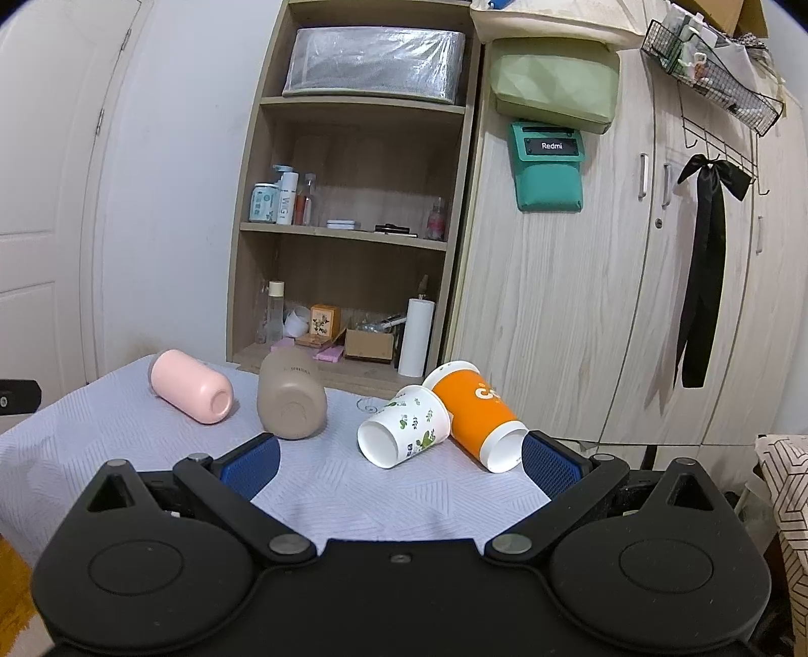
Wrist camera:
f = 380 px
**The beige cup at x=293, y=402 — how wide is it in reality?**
7.0 centimetres

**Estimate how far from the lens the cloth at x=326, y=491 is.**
30.8 centimetres

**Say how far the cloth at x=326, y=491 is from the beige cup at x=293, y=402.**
9.8 centimetres

